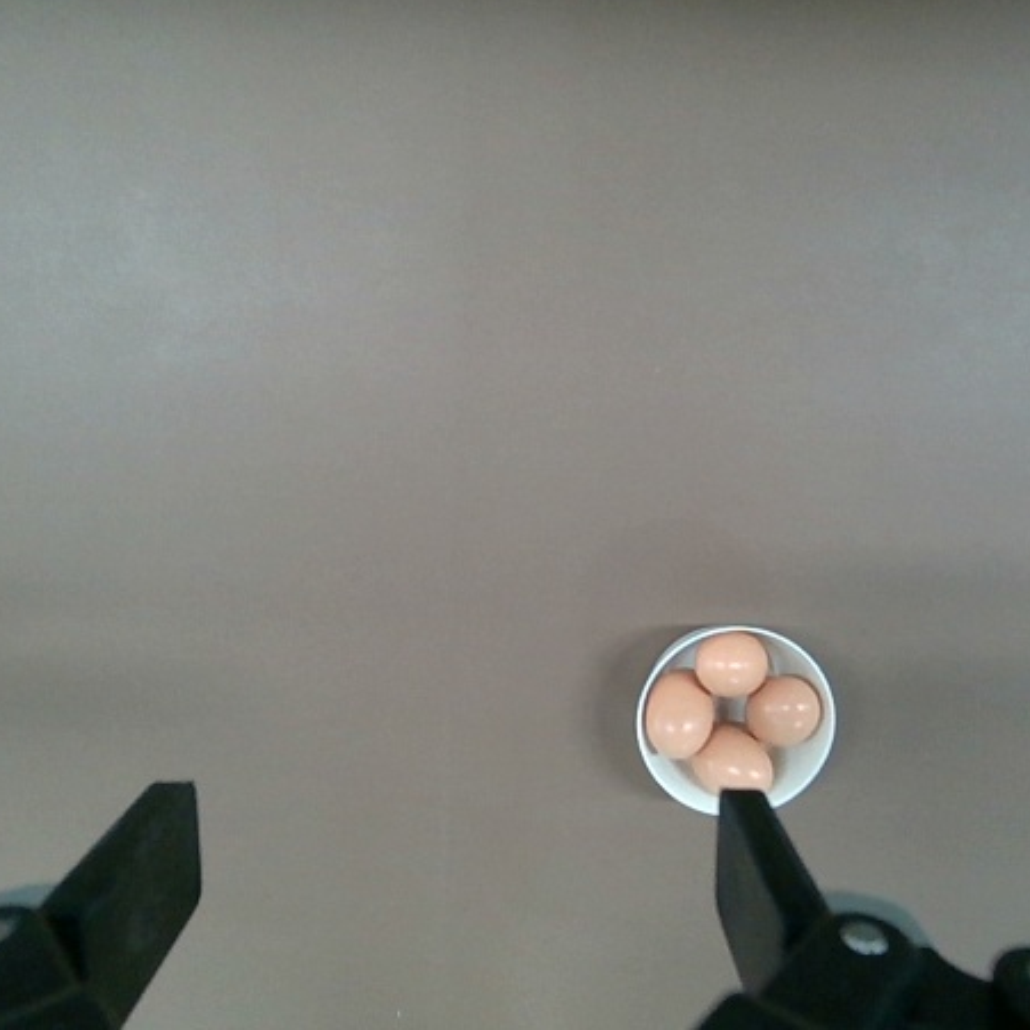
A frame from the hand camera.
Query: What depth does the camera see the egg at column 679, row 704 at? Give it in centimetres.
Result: 52.9 cm
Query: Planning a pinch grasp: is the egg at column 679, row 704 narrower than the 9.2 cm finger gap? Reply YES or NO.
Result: YES
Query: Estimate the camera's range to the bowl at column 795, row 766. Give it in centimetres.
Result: 53.9 cm
